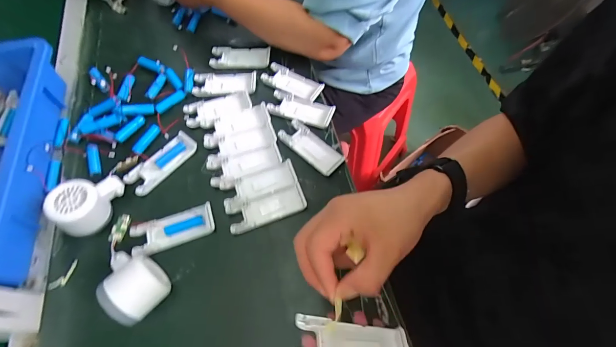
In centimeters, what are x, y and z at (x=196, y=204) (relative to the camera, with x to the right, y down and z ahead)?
(-15.4, 4.3, 43.5)

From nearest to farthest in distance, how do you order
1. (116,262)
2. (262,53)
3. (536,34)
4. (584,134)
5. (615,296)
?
(615,296) → (584,134) → (116,262) → (262,53) → (536,34)

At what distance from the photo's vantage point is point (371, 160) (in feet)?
3.435

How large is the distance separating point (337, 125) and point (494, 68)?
1.327m

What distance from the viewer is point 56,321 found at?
0.366 meters

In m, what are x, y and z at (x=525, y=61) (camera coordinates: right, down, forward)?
(1.167, -0.598, 1.625)

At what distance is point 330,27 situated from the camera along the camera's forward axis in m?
0.483

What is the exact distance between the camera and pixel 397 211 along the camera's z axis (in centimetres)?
27.7

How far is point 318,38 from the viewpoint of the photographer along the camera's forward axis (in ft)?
1.649

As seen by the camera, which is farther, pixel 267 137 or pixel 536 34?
pixel 536 34

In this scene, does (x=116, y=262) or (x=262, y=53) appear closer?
(x=116, y=262)

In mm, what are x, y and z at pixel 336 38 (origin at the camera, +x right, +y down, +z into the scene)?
(46, -220, 502)

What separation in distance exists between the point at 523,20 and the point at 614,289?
168.3 centimetres

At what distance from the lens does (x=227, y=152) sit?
0.473 metres

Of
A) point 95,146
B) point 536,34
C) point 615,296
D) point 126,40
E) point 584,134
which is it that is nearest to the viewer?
point 615,296

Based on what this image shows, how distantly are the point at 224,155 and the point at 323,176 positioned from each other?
0.500ft

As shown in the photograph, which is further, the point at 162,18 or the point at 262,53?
the point at 162,18

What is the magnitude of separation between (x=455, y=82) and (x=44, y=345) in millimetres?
1761

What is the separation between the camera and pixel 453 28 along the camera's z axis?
1.775m

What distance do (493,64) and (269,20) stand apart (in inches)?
60.92

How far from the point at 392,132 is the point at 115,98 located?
1.142 m

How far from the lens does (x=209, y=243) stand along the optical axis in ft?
1.362

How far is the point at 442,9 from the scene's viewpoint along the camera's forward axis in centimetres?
180.1
